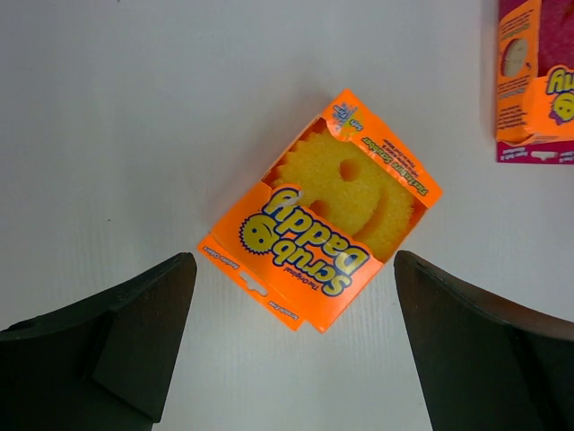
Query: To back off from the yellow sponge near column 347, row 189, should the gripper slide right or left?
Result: left
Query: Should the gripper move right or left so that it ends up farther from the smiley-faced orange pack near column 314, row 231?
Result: left
